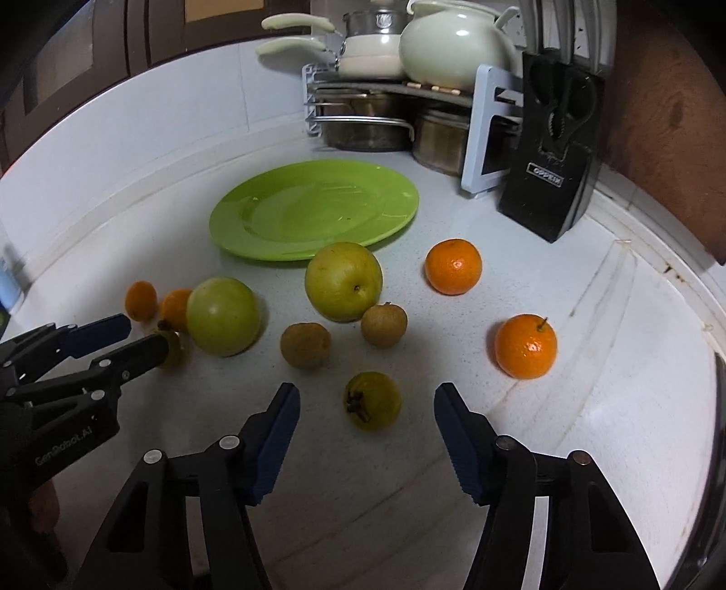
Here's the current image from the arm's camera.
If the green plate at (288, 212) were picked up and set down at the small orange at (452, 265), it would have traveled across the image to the right.
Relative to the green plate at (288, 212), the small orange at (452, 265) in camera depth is closer.
